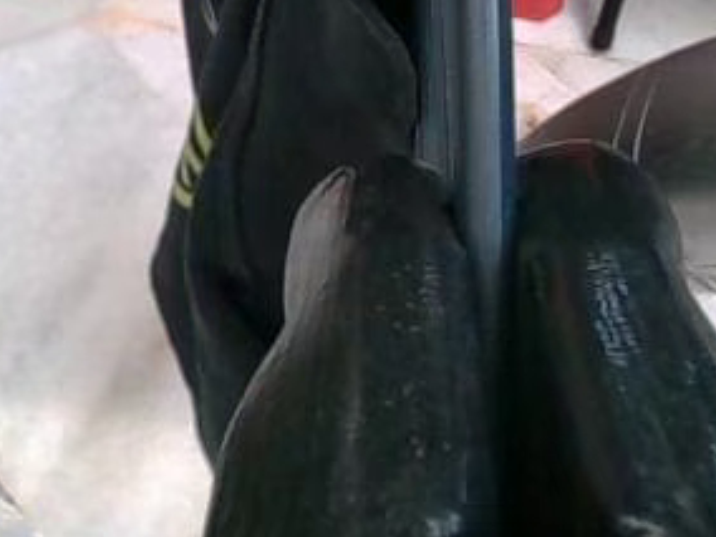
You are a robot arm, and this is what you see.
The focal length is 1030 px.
Seen from the camera, the spot at 142,495 lies at a depth of 85.3 cm.
The photo places the spot at 64,112 at a depth of 95.8 cm.
Between the spot at 64,112 and the spot at 142,495, the distance is 35.8 cm.
The spot at 34,233 lies at roughly 91.3 cm from the camera.
The 3D distance between the spot at 162,492 and the spot at 34,233 comes to 25.3 cm.
As for the spot at 162,492 and the spot at 470,336, the farther away is the spot at 162,492.
In this image, the depth of the spot at 210,97 is roughly 19.9 cm.
